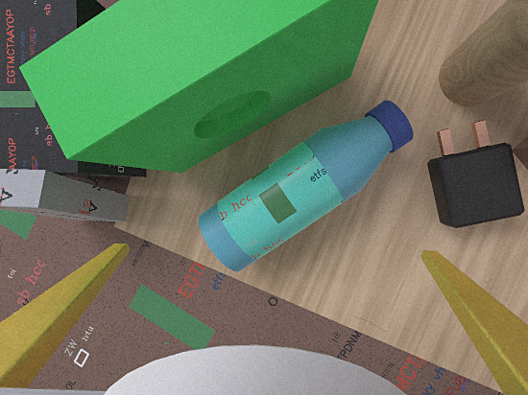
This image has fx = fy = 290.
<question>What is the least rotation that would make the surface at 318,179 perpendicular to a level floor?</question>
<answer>84°</answer>
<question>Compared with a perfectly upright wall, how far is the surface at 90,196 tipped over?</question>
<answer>0°</answer>
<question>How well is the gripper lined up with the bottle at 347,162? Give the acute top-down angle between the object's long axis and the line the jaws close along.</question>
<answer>36°</answer>
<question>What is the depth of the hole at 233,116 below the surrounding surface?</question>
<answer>0.5 inches</answer>
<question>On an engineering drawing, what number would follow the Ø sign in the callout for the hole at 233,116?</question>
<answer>1.9 inches</answer>
